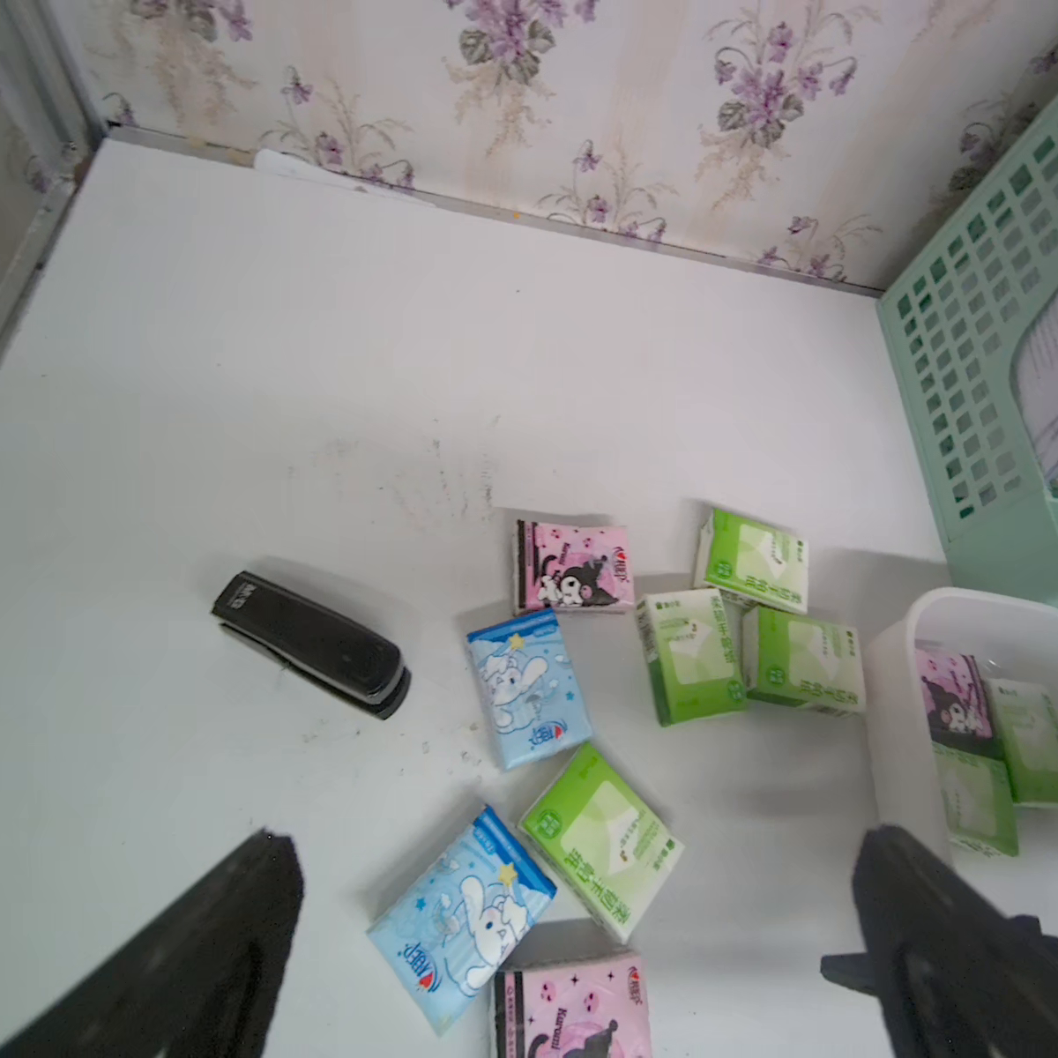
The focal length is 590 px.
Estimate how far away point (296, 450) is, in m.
0.386
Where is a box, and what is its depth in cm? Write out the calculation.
Location: (588, 824)
Edges: (566, 878), (646, 805)
Size in pixels = sqrt((646 - 566)**2 + (878 - 805)**2) = 108 px
True size ~ 5.3 cm
Distance = focal length * true size / size in pixels = 590 * 5.3 / 108 = 29.0 cm
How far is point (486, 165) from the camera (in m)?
0.525
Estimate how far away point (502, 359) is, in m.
0.458
